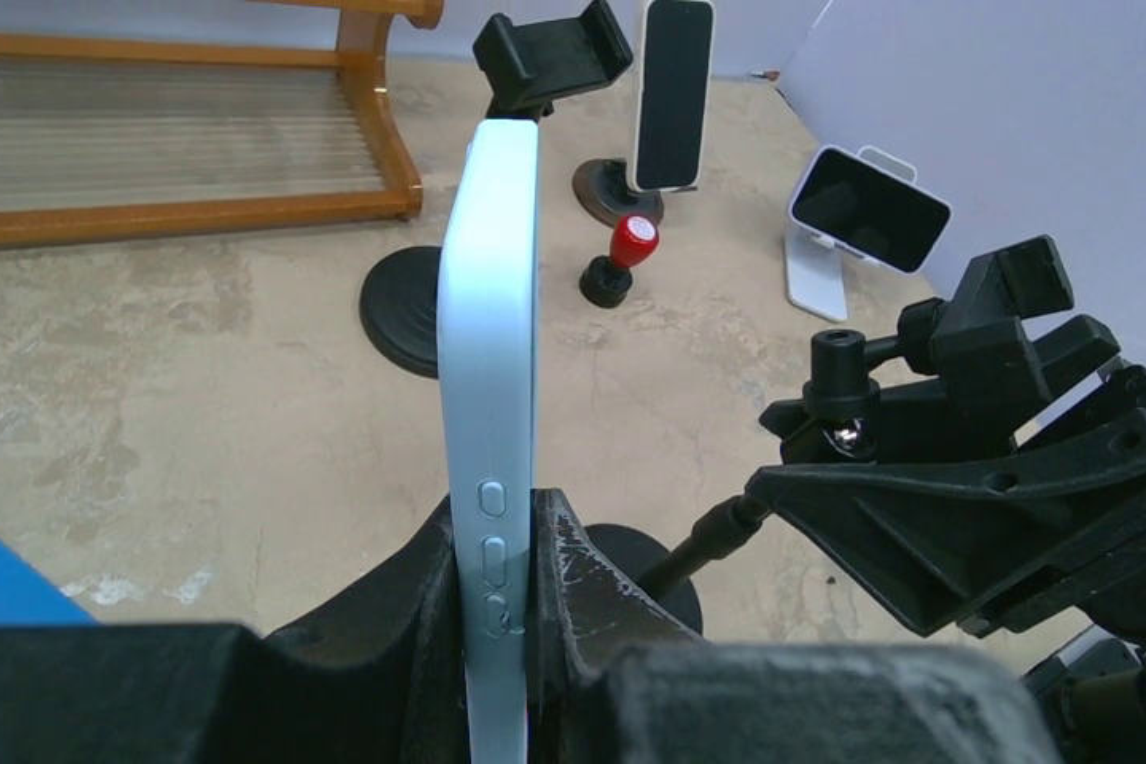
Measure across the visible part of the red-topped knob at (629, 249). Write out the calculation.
True span ≈ 4.2 cm
Edge pixels: (620, 267), (645, 218)
Apparent span = sqrt((645 - 620)^2 + (267 - 218)^2) = 55 px
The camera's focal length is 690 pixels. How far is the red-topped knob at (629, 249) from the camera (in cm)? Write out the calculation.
Depth = focal length * true span / apparent span = 690 * 4.2 / 55 = 52.7 cm
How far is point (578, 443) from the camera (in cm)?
48.6
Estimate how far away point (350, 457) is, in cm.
42.1
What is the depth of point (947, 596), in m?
0.24
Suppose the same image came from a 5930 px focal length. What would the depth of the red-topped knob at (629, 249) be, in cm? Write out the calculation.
Depth = focal length * true span / apparent span = 5930 * 4.2 / 55 = 452.8 cm
